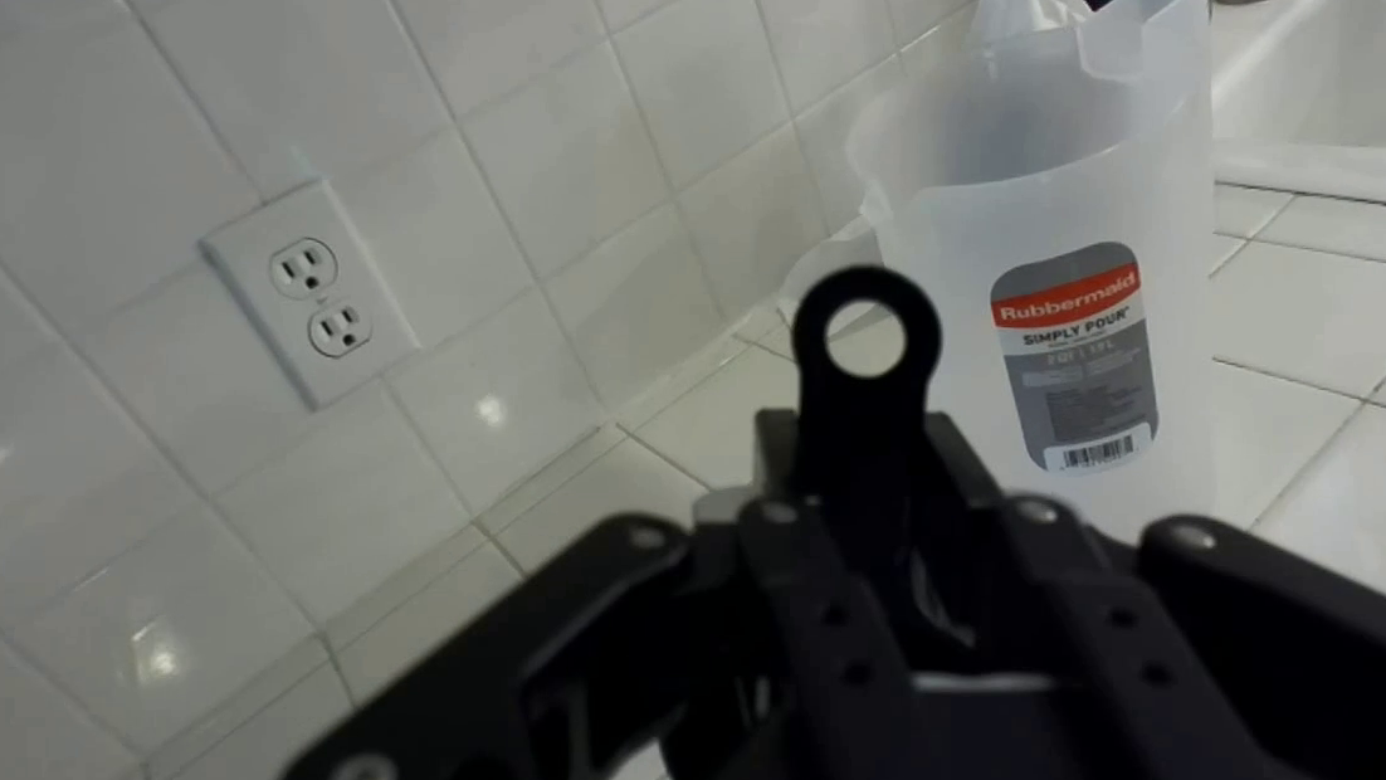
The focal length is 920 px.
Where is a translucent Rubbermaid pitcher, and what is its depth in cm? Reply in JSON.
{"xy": [1054, 238], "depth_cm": 30.4}
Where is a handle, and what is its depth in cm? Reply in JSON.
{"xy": [865, 409], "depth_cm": 15.6}
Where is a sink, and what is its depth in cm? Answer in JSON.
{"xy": [1356, 77], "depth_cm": 87.6}
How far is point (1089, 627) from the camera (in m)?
0.095
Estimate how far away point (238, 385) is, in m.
0.497
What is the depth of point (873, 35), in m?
0.687
